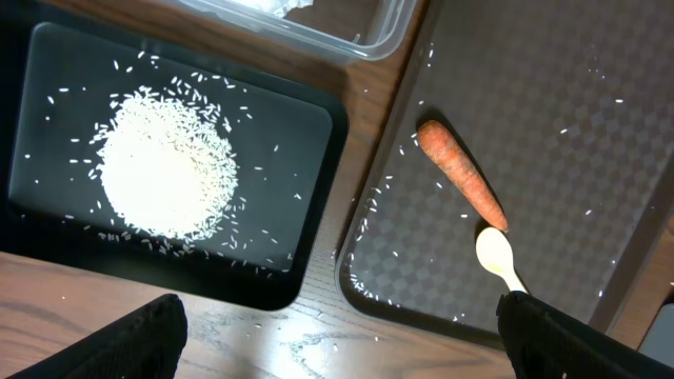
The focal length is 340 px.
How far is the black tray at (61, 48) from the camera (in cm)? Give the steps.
True size ≈ 19.7 cm
Opposite edges: (126, 277), (179, 46)
Apparent size = √((179 − 126)² + (277 − 46)²) = 237 px
Distance from the camera = focal length × true size / apparent size = 340 × 19.7 / 237 = 28.3 cm
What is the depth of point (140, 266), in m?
0.296
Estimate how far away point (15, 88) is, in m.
0.269
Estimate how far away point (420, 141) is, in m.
0.302
